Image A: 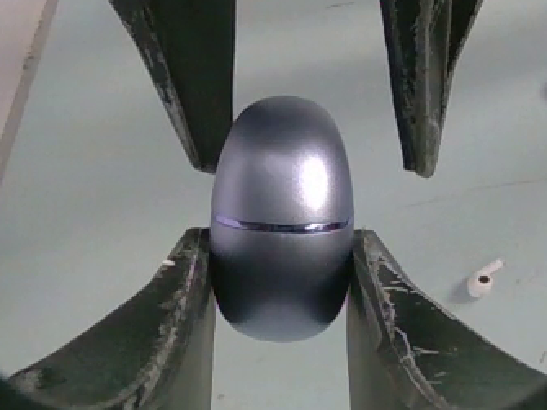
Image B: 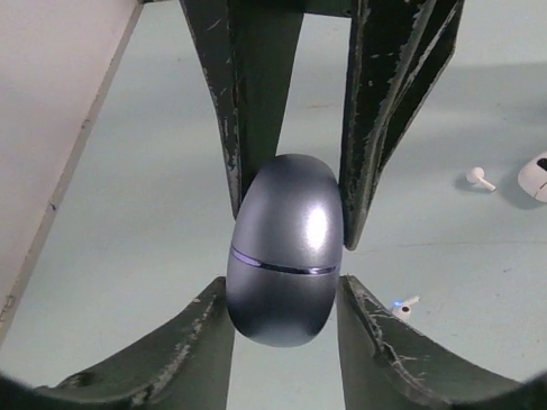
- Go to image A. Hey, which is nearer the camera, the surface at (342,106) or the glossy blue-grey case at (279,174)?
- It's the glossy blue-grey case at (279,174).
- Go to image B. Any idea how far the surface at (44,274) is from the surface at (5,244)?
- Roughly 5.9 cm.
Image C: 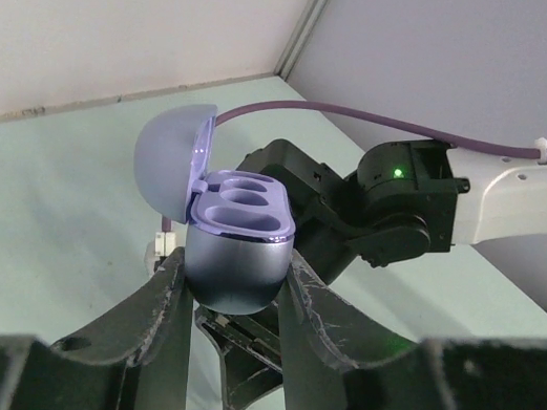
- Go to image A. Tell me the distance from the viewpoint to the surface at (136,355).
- 8.6 cm, roughly.
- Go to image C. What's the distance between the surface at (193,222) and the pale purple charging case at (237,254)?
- 1.4 cm
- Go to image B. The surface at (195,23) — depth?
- Roughly 12.8 cm.
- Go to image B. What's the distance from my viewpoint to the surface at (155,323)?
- Around 49.8 cm.
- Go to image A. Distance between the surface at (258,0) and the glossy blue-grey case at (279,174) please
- Approximately 54.7 cm.
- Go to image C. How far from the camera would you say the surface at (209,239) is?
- Its depth is about 11.1 cm.
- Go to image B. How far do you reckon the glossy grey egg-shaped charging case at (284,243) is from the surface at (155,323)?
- It comes to 41.6 cm.
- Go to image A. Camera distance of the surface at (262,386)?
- Depth: 48.1 cm.
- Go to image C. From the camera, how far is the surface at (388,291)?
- 65.2 cm.
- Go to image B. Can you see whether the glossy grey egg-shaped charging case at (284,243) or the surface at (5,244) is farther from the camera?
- the surface at (5,244)
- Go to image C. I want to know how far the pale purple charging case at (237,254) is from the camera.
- Estimated at 11.0 cm.
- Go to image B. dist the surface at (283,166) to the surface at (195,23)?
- It comes to 4.3 cm.
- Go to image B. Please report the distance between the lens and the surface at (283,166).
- It's 12.9 cm away.
